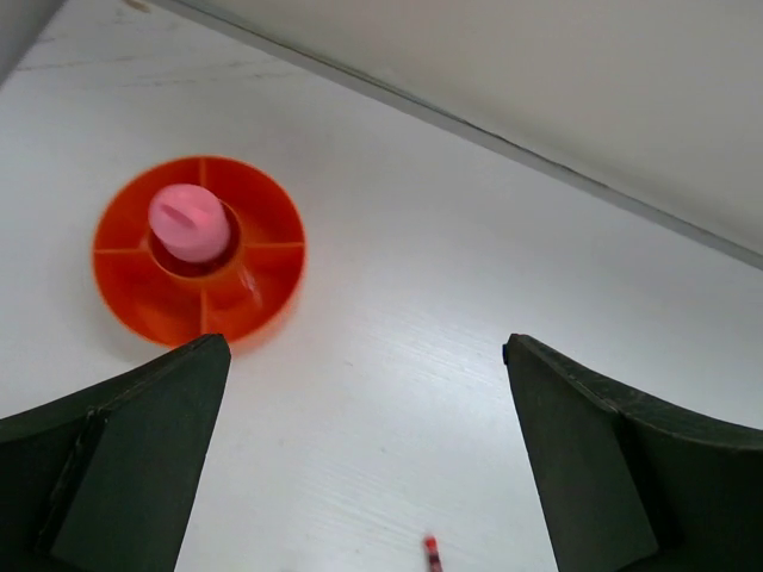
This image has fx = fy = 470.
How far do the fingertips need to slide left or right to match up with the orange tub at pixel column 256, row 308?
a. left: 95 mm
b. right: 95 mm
a. left: 95 mm
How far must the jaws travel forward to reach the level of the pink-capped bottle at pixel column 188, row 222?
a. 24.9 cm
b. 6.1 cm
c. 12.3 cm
c. 12.3 cm
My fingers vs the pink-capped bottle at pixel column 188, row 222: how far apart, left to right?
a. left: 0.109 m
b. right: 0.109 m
a. left: 0.109 m
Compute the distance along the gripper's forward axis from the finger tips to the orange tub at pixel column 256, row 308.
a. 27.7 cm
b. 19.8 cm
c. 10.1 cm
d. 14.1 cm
d. 14.1 cm
